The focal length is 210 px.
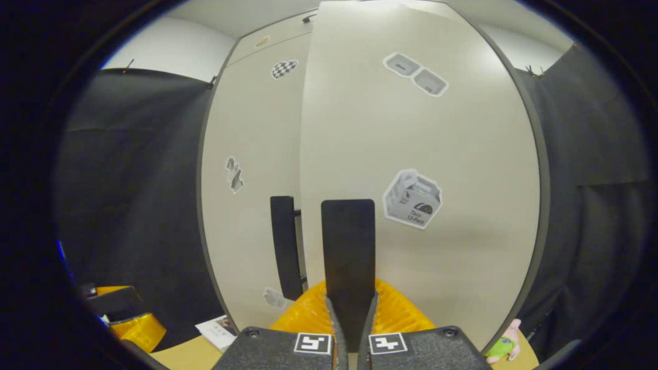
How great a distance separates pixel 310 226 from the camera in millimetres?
152

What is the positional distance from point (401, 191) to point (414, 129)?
0.183 feet

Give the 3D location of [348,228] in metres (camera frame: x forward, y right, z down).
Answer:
(0.108, 0.010, 0.027)

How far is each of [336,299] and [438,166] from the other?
0.127 m

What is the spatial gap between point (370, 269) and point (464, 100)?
168mm

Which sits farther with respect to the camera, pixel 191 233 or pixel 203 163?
pixel 191 233

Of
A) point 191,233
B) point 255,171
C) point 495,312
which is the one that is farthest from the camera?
point 191,233

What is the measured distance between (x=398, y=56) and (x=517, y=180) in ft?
0.535

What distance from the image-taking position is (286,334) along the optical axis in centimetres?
5.8

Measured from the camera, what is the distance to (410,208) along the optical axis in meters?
0.136

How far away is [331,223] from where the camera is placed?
0.362ft

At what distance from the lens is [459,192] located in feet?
0.414

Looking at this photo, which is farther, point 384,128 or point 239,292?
point 239,292

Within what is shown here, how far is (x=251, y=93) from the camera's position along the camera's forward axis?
290 mm

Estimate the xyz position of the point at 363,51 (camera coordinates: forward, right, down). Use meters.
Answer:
(0.147, 0.027, -0.145)

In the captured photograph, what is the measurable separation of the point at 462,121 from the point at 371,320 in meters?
0.170

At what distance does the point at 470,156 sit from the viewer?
0.125m

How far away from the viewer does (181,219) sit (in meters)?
0.637

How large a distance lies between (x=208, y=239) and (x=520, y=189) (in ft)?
1.406

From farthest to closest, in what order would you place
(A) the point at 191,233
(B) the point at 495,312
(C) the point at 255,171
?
(A) the point at 191,233, (C) the point at 255,171, (B) the point at 495,312

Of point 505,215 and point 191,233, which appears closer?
point 505,215

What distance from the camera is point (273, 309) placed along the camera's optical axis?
25.9 centimetres

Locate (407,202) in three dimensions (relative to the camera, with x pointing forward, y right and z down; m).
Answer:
(0.136, 0.057, 0.014)
